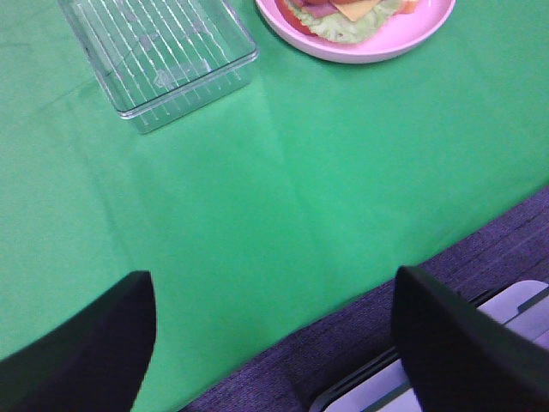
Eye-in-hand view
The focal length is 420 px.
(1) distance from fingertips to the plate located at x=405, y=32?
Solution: ~0.390 m.
